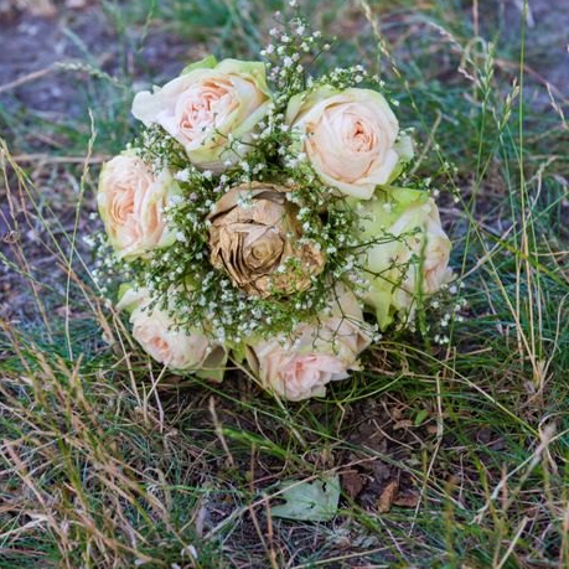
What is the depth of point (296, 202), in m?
0.822
